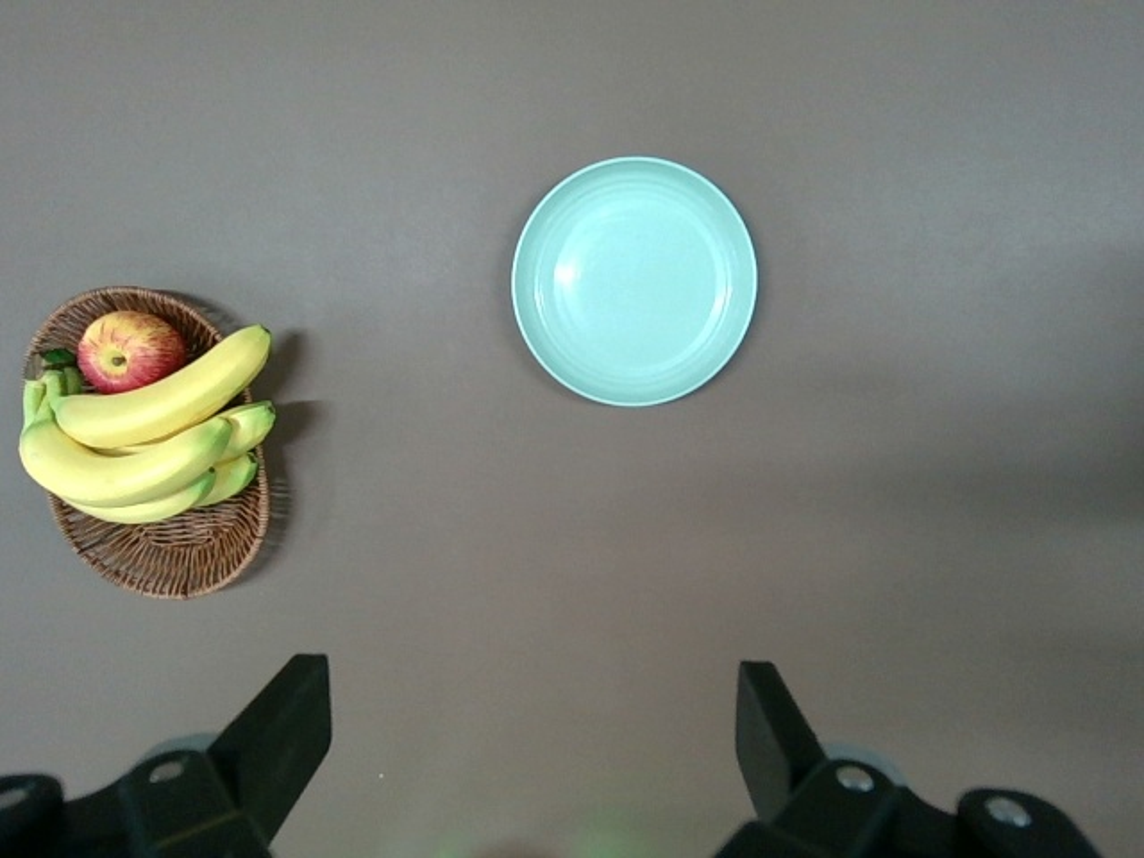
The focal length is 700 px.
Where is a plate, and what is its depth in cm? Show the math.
Location: (633, 267)
Edges: (634, 158), (634, 404)
Size in pixels = 404 - 158 = 246 px
Actual size ≈ 19.9 cm
Distance from the camera = focal length · actual size / size in pixels = 700 · 19.9 / 246 = 56.6 cm
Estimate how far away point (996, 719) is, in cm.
64.7
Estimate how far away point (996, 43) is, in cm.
54.0
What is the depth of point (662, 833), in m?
0.687
